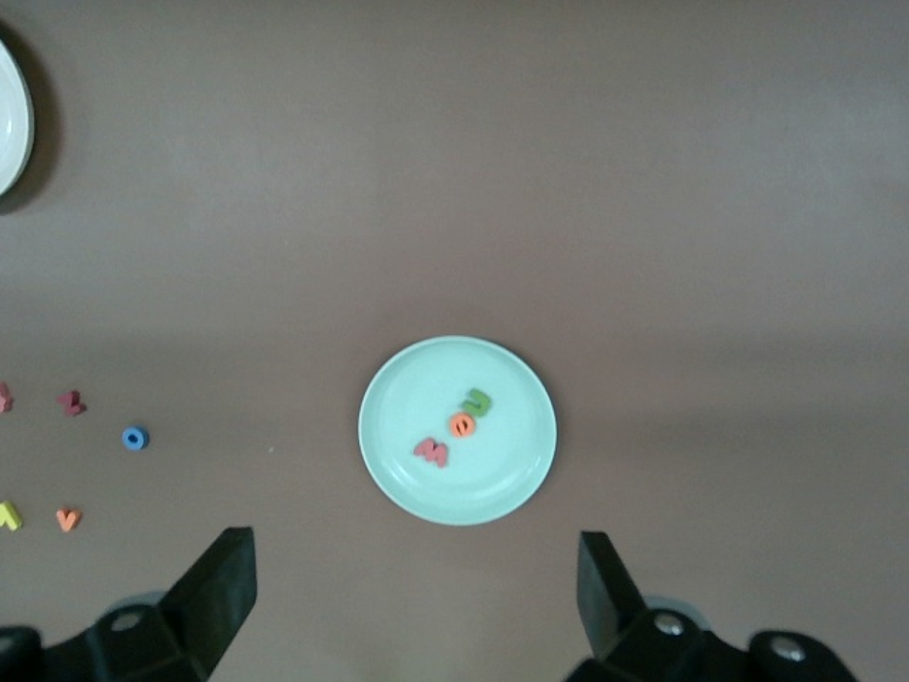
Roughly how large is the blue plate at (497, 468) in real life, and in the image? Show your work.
True size ≈ 19.9 cm
Opposite edges: (360, 431), (556, 431)
Apparent size = 556 − 360 = 196 px
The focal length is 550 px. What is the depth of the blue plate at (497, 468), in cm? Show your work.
Distance = focal length × true size / apparent size = 550 × 19.9 / 196 = 55.8 cm
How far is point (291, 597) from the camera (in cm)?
63.2
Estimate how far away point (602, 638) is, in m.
0.12
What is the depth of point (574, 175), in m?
0.52
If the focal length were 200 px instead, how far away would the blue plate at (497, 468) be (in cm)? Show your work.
Distance = focal length × true size / apparent size = 200 × 19.9 / 196 = 20.3 cm
